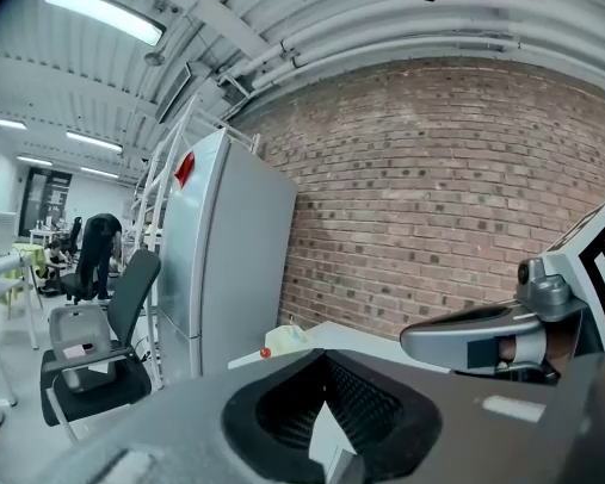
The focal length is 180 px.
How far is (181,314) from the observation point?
0.630m

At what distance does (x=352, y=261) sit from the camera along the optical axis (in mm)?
875

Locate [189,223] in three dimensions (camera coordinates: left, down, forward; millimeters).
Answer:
(446, -80, 661)

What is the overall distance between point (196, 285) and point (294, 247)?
61.3 centimetres

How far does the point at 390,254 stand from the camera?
30.41 inches

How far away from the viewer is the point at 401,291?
71.5 cm

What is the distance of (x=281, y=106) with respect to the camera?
1457 mm

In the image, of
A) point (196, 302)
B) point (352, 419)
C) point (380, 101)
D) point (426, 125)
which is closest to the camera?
point (352, 419)

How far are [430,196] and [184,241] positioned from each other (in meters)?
1.073

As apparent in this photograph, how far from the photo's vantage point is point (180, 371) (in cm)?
64.7

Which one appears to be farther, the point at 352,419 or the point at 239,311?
the point at 239,311

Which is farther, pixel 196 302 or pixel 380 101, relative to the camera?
pixel 380 101

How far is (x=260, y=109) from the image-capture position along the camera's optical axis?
1.649 metres

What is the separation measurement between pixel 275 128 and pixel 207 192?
1137 millimetres

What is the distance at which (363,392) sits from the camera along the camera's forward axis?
59 mm

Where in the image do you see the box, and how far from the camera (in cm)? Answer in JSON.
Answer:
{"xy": [286, 340], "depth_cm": 44.2}

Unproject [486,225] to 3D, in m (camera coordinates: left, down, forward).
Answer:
(-0.765, -0.092, 0.543)

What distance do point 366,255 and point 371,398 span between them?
0.835 meters
